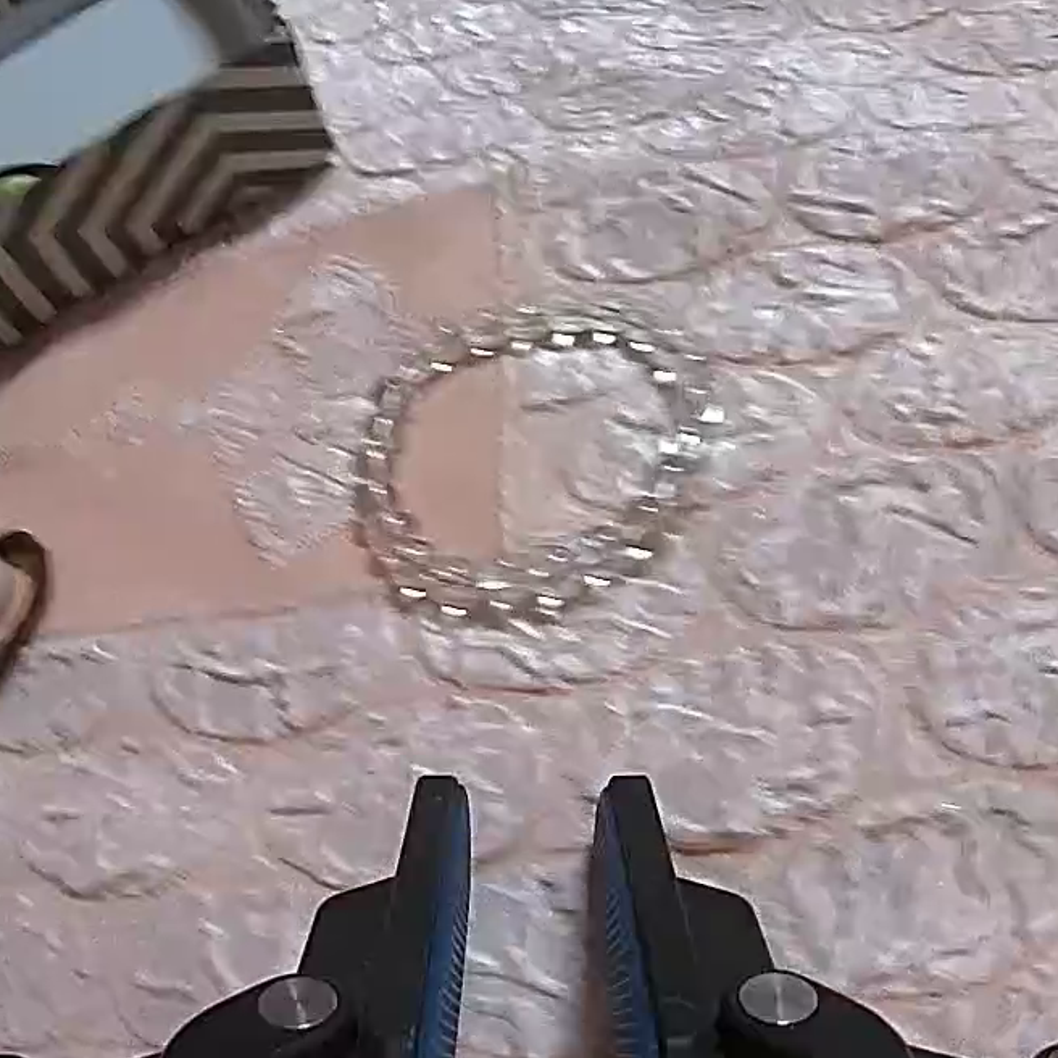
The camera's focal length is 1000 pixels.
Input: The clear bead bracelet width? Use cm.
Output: It measures about 5.9 cm.
